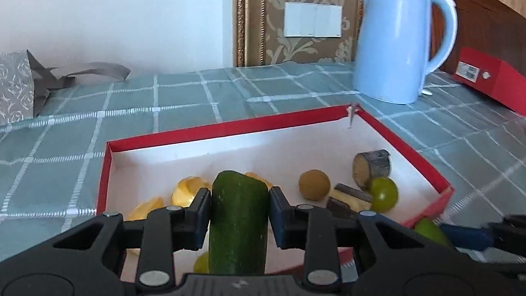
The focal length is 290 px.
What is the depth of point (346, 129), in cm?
37.7
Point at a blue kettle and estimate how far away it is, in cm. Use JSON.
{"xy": [392, 66], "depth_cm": 47.1}
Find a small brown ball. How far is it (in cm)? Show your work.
Location: (313, 184)
Edges: (300, 192), (328, 178)
Apparent span = √((328 − 300)² + (192 − 178)²) = 31 px
Physical span ≈ 3.0 cm
Distance from the camera = focal length × physical span / apparent span = 290 × 3.0 / 31 = 28.1 cm
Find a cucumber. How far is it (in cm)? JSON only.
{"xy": [239, 208], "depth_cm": 13.1}
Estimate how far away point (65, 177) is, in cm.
28.5
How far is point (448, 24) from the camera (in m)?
0.421
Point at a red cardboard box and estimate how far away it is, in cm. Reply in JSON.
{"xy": [482, 71], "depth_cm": 51.6}
